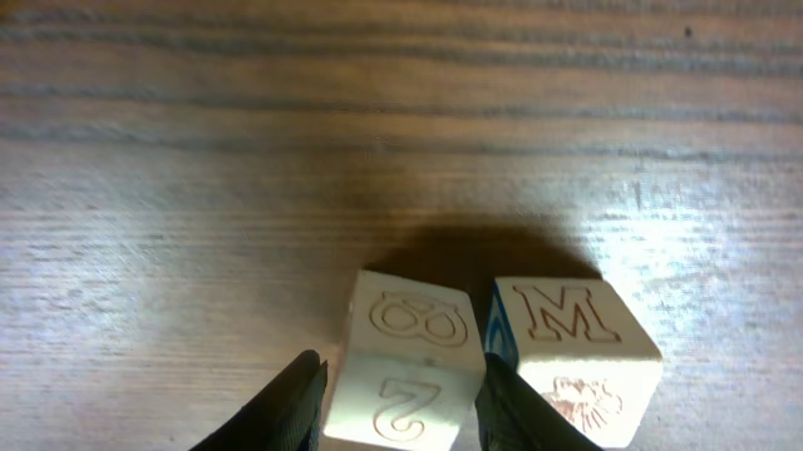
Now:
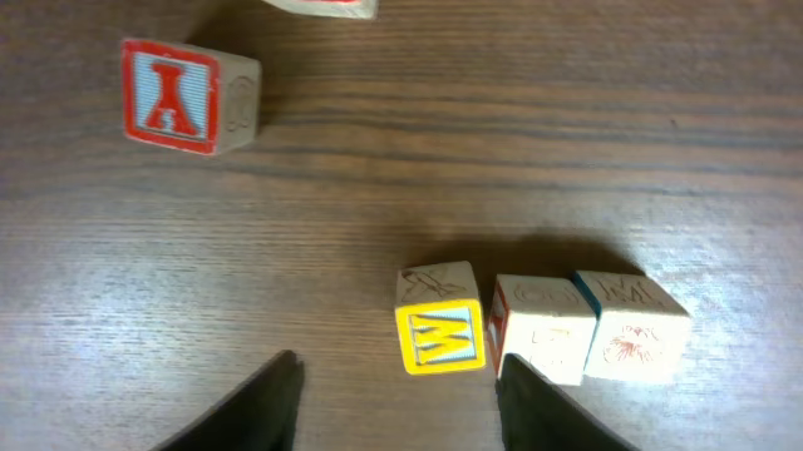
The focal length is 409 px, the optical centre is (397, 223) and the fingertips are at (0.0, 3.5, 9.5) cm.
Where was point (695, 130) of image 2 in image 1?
[723, 48]
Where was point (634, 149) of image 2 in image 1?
[618, 83]
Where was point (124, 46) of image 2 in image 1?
out of view
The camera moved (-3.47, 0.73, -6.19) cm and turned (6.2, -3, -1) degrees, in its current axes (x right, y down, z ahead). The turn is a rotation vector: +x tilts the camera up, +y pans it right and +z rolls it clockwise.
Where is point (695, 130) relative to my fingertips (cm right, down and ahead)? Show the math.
In image 1: (723, 48)
Lens distortion: small
Corrected for the turn = (723, 48) rotated by (-6.2, 3, 1) degrees = (748, 98)
Parallax in x = 748 − 695 = 53 px
Pixels from centre = 748 − 397 = 351 px
Depth = (focal length × move right − pixels from centre × move ahead) ÷ parallax = (409 × (-3.47) − 351 × (-6.19)) ÷ 53 = (-1419.23 − (-2172.69)) ÷ 53 = 753.46 ÷ 53 = 14.2 cm
Right of the camera ≈ 10.5 cm
Down from the camera ≈ -3.3 cm
From the fingertips = (right, down, depth) − fingertips = (10.5, -3.3, 14.2) − (0.0, 3.5, 9.5) = (10.5, -6.8, 4.7) cm
Between the fingers? no
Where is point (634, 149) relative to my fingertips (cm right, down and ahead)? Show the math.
In image 1: (618, 83)
Lens distortion: small
Corrected for the turn = (618, 83) rotated by (-6.2, 3, 1) degrees = (641, 131)
Parallax in y = 131 − 149 = -18 px
Pixels from centre = 131 − 223 = -92 px
Depth = (focal length × move down − pixels from centre × move ahead) ÷ parallax = (409 × 0.73 − (-92) × (-6.19)) ÷ (-18) = (298.57 − 569.48) ÷ (-18) = -270.91 ÷ (-18) = 15.1 cm
Right of the camera = (x − centre x) × depth ÷ focal length = (634 − 397) × 15.1 ÷ 409 = 8.7 cm
Down from the camera = (y − centre y) × depth ÷ focal length = (149 − 223) × 15.1 ÷ 409 = -2.7 cm
From the fingertips = (right, down, depth) − fingertips = (8.7, -2.7, 15.1) − (0.0, 3.5, 9.5) = (8.7, -6.2, 5.6) cm
Between the fingers? no
